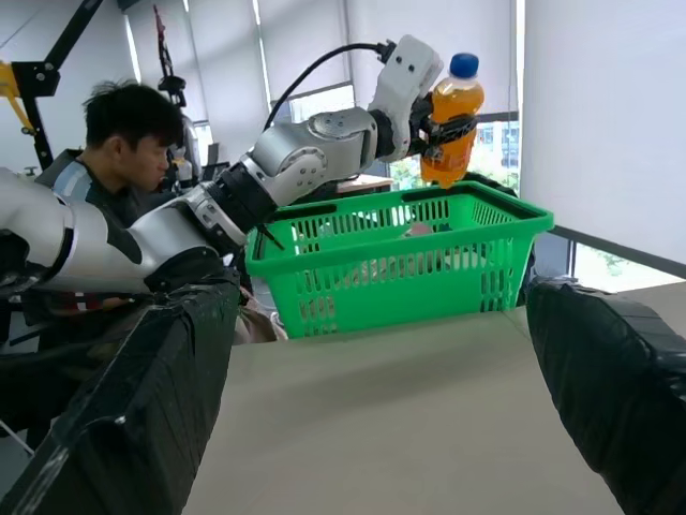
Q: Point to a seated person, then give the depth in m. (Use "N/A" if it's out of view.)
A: column 127, row 145, 0.920 m
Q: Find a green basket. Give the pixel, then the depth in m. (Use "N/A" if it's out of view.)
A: column 397, row 266, 0.528 m
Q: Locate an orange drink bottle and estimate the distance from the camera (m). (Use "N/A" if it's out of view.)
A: column 455, row 159, 0.513 m
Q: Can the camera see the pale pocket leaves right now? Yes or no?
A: no
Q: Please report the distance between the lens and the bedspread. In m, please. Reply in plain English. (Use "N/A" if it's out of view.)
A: N/A
